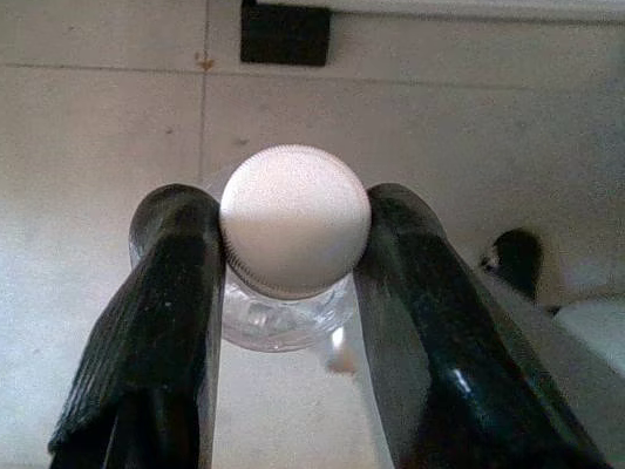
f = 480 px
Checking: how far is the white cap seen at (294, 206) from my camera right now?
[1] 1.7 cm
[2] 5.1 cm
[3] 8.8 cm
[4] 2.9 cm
[3] 8.8 cm
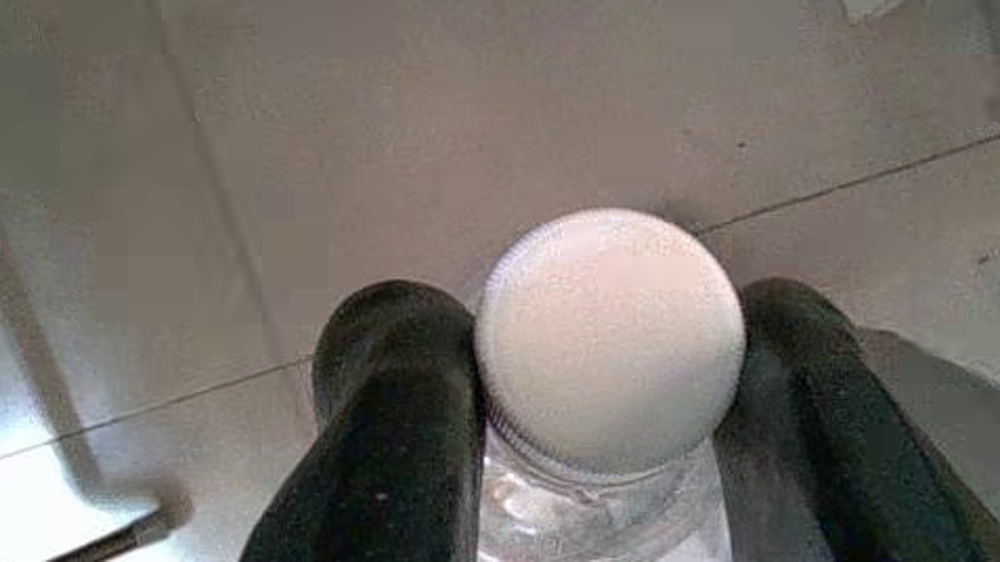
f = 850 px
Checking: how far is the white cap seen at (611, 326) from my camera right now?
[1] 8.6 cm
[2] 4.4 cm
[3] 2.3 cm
[1] 8.6 cm
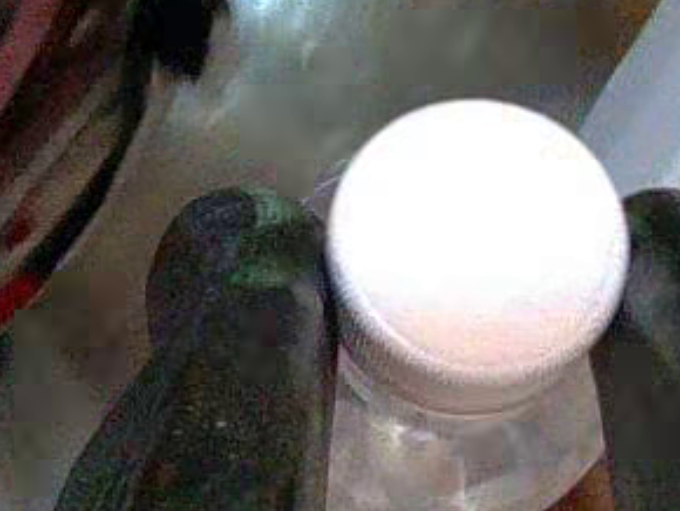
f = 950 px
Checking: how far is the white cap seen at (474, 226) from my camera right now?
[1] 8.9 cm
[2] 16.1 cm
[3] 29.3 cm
[1] 8.9 cm
